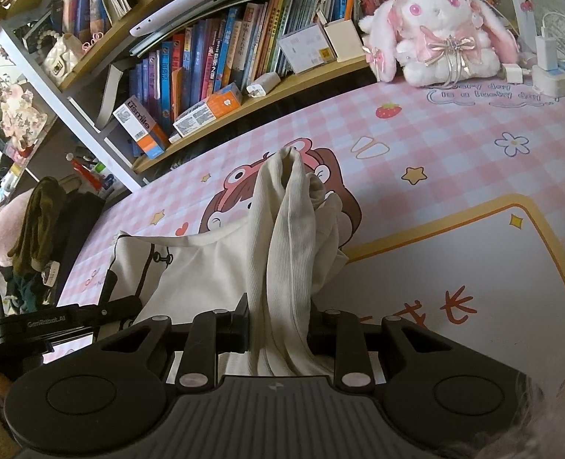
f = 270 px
Question: Does the camera see the spot at 69,274 from a shorter distance than the spot at 128,295? (yes/no)
Answer: No.

Question: Need depth of the spot at 441,255 from the camera.
Answer: ~188 millimeters.

Question: Which is closer to where the photo was taken from, the spot at 330,305 or the spot at 155,215?
Answer: The spot at 330,305.

Question: What is the depth value of the spot at 386,309?
Answer: ~185 millimeters.

Question: Estimate the distance that separates the spot at 330,305 and the spot at 386,309.
Answer: ~45 millimeters.

